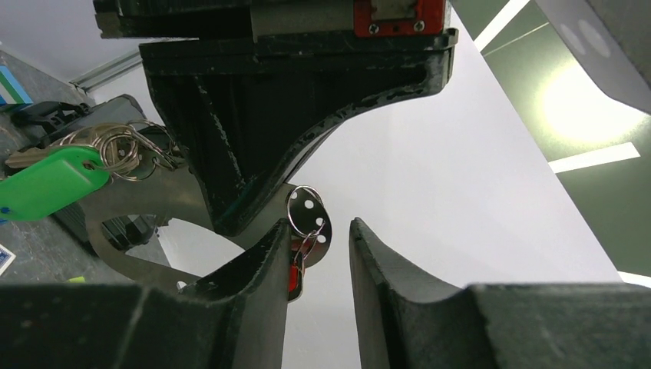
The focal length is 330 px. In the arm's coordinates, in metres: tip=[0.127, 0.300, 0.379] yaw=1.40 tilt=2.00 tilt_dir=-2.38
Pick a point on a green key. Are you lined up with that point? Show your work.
Green key: pixel (66, 176)
Spot straight below the gripper: (320, 222)
Offset right in the image ≈ -0.070 m
Offset up in the image ≈ -0.011 m (measured parallel to the ground, though from here the point appears above the landing spot)
Image right, in the arm's axes = (cos(yaw), sin(yaw)) = (cos(1.40), sin(1.40)) = (0.170, 0.985)
Image up, in the arm's axes = (-sin(yaw), cos(yaw)) = (-0.985, 0.170)
Move = offset right × image right + offset up × image up = -0.070 × (0.170, 0.985) + (-0.011) × (-0.985, 0.170) = (-0.001, -0.071) m
Target = tip + move = (0.127, 0.300) + (-0.001, -0.071) = (0.126, 0.229) m
Length of the move = √((-0.001)² + (-0.071)²) = 0.071 m
Lined up (within 0.02 m)? 0.071 ≥ 0.02, so no
